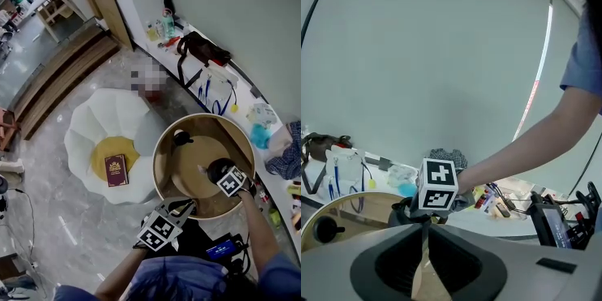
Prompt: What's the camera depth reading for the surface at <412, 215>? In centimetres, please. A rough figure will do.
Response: 30 centimetres

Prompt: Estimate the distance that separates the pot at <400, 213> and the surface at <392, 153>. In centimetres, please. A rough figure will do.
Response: 55 centimetres

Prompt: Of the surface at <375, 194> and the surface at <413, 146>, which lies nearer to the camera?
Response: the surface at <375, 194>

